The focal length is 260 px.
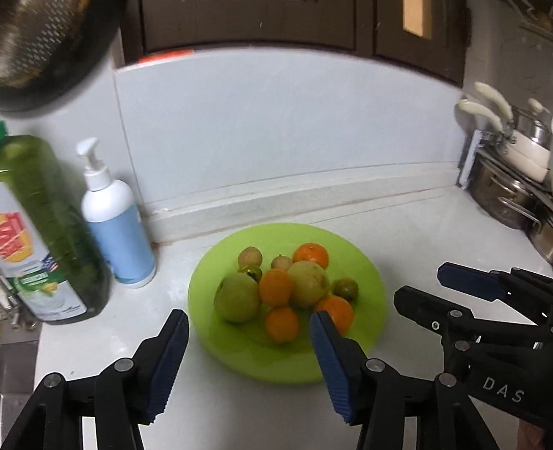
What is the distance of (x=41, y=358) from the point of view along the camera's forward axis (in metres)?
0.180

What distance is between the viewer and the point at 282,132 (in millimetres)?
346

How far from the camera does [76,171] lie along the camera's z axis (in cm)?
25.1

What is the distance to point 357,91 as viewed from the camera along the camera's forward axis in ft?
1.144

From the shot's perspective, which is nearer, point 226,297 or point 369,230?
point 226,297

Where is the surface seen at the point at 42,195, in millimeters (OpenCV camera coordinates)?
(-203, -32, 159)

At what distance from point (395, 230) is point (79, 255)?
44.5 cm

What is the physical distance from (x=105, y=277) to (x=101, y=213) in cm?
10.8

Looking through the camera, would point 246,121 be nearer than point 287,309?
No

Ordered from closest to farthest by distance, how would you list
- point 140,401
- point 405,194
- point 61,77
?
point 140,401 → point 61,77 → point 405,194

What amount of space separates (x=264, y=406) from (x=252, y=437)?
0.032 meters

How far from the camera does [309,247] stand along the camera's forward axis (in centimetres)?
30.1

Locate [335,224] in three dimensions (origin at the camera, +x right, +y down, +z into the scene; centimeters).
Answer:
(9.4, -0.2, 40.5)

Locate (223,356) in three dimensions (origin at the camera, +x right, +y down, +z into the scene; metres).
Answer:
(-0.046, 0.117, 0.208)

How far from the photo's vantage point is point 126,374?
0.062 m

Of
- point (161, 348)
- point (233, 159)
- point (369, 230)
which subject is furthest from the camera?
point (369, 230)

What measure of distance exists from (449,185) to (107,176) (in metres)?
0.715

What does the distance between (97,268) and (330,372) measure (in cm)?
28.7

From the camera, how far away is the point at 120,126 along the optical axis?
25.2 centimetres

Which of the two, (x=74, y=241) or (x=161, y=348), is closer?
(x=161, y=348)

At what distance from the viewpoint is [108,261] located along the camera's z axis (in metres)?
0.248

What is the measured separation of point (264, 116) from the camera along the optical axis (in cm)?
32.3

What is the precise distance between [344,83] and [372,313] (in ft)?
1.016
